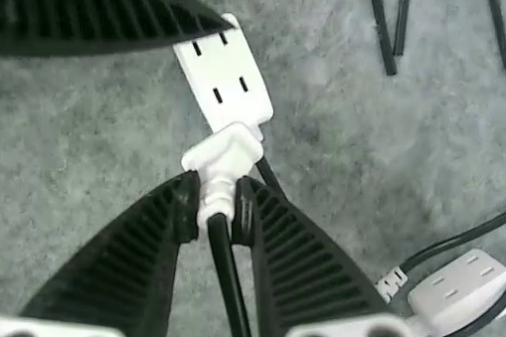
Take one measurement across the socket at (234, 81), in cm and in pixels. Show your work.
Actual size ≈ 2.9 cm
Edge pixels: (196, 98), (259, 70)
Size in the image = √((259 − 196)² + (98 − 70)²) = 69 px
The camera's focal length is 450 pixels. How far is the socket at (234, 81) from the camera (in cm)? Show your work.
Distance = focal length × actual size / size in the image = 450 × 2.9 / 69 = 18.9 cm
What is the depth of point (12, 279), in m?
0.203
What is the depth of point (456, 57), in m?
0.232
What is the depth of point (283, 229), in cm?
11.1
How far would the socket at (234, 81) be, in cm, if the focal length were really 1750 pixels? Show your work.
Distance = focal length × actual size / size in the image = 1750 × 2.9 / 69 = 73.6 cm
